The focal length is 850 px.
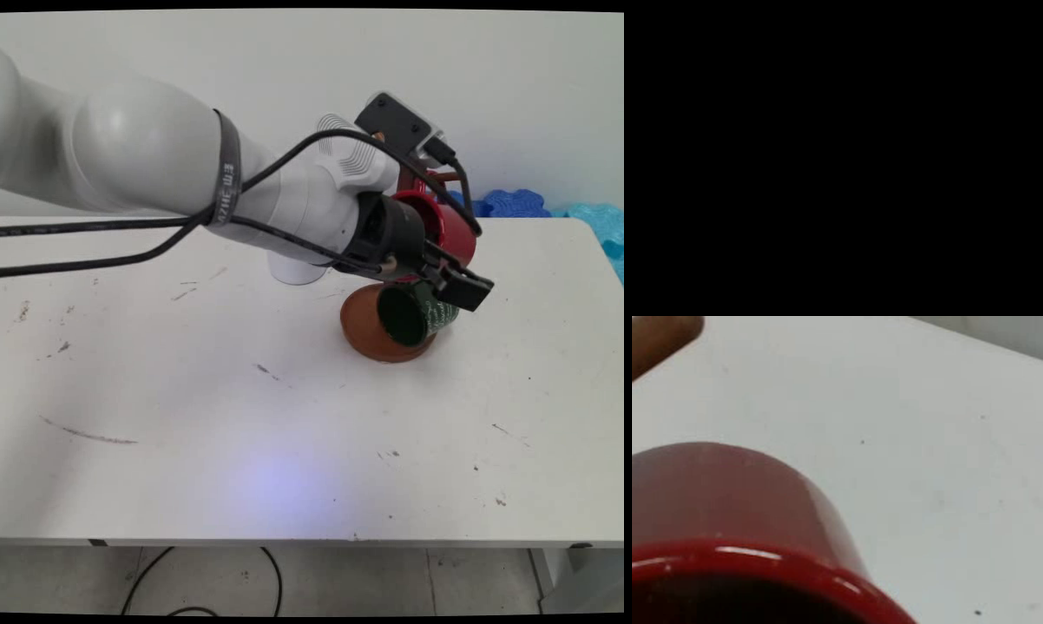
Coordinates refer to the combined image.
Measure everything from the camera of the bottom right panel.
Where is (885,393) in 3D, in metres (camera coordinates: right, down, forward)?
(0.032, -0.049, 0.561)

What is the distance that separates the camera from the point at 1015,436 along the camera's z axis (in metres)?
0.54

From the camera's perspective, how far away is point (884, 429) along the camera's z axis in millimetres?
540

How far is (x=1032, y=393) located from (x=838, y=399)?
12.6 cm

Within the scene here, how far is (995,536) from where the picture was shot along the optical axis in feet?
1.59

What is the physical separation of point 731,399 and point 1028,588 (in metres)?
0.22

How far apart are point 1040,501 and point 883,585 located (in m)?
0.11

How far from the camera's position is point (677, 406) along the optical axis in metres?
0.55

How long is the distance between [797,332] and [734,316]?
0.05m

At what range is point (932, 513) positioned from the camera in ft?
1.63

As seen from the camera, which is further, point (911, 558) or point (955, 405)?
point (955, 405)

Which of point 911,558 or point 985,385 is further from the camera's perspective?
point 985,385

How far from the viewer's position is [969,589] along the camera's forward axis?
0.46m

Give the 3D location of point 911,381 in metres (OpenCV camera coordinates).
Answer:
(0.049, -0.058, 0.570)

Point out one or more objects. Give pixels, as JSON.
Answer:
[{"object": "red mug", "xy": [739, 527]}]

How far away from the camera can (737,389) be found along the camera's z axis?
1.837 feet

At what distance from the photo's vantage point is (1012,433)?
540 millimetres

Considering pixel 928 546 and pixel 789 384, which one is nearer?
pixel 928 546
